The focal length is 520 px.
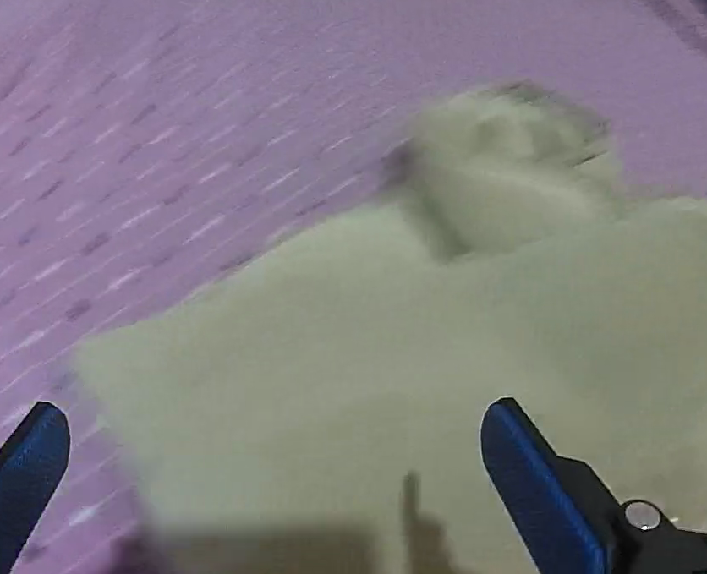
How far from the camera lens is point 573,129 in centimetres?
39.3

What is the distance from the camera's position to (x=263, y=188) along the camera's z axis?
1.269ft

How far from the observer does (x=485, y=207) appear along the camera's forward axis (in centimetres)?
32.8

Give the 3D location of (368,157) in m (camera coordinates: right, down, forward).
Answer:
(0.014, -0.109, 0.432)

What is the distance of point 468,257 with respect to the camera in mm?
319

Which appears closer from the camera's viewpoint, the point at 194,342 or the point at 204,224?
the point at 194,342

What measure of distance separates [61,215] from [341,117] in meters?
0.260

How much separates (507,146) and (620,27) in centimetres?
66.4

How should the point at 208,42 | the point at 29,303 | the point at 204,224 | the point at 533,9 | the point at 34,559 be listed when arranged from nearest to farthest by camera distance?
the point at 34,559, the point at 29,303, the point at 204,224, the point at 208,42, the point at 533,9

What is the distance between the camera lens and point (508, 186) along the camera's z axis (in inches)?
12.96

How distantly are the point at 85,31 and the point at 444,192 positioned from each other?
1.503 feet

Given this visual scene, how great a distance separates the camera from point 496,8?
2.288 feet

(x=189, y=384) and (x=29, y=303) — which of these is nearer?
(x=189, y=384)

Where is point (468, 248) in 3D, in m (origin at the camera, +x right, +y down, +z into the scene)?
(0.074, -0.024, 0.326)

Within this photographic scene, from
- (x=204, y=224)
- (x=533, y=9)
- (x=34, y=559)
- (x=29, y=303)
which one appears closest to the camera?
(x=34, y=559)

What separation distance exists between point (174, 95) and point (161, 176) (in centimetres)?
11.5

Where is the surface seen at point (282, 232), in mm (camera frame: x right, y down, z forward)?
(-50, -38, 366)

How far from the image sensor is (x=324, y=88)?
0.484 metres

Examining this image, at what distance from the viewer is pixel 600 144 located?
1.244ft

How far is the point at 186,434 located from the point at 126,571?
8.0 cm

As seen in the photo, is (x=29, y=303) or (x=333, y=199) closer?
(x=29, y=303)

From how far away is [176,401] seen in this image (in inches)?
9.61

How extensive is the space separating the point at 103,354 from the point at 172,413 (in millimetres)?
60
